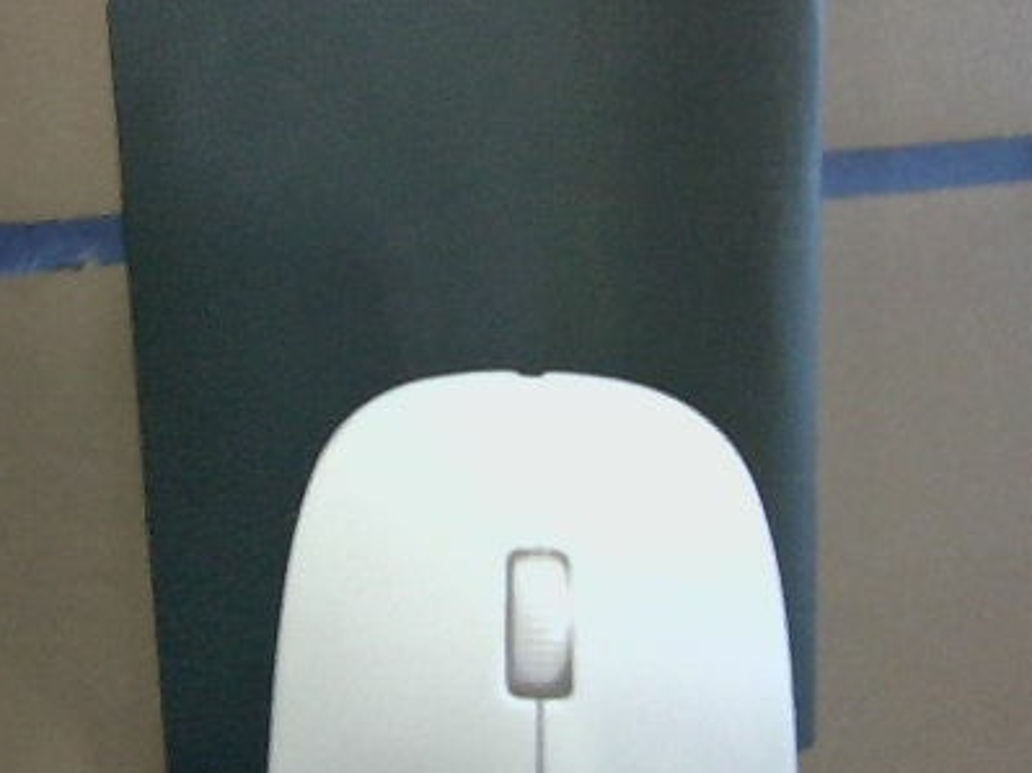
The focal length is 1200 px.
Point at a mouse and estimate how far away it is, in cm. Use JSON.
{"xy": [528, 722], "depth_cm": 12.5}
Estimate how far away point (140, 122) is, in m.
0.230
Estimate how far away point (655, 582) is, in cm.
12.9
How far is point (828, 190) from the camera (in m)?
0.250
